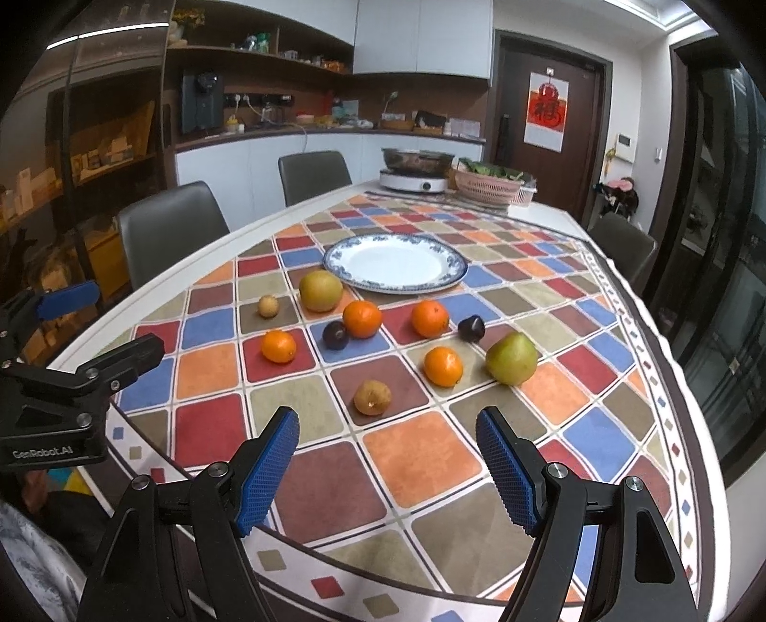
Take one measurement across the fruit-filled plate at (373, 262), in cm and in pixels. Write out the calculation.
True size ≈ 21.6 cm
Endpoints: (323, 262), (467, 265)
Size in pixels = √((467 - 323)² + (265 - 262)²) = 144 px
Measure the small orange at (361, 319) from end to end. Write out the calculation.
True size ≈ 3.9 cm
Endpoints: (343, 319), (382, 319)
Size in pixels = 382 - 343 = 39 px
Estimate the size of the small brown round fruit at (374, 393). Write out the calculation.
True size ≈ 2.8 cm
Endpoints: (364, 414), (380, 382)
Size in pixels = √((380 - 364)² + (414 - 382)²) = 36 px
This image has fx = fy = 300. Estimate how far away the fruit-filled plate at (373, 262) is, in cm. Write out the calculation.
Distance = focal length × true size / size in pixels = 300 × 21.6 / 144 = 45.0 cm
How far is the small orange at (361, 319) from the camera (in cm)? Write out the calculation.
Distance = focal length × true size / size in pixels = 300 × 3.9 / 39 = 30.0 cm
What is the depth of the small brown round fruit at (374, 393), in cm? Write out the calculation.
Distance = focal length × true size / size in pixels = 300 × 2.8 / 36 = 23.3 cm
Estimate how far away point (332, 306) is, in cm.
33.1
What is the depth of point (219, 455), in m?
0.185
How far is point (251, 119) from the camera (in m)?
1.294
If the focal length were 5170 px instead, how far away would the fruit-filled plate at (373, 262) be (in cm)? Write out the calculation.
Distance = focal length × true size / size in pixels = 5170 × 21.6 / 144 = 775.5 cm
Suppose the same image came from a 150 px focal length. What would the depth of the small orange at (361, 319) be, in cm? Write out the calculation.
Distance = focal length × true size / size in pixels = 150 × 3.9 / 39 = 15.0 cm
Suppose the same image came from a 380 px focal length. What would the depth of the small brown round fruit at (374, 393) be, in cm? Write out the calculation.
Distance = focal length × true size / size in pixels = 380 × 2.8 / 36 = 29.6 cm
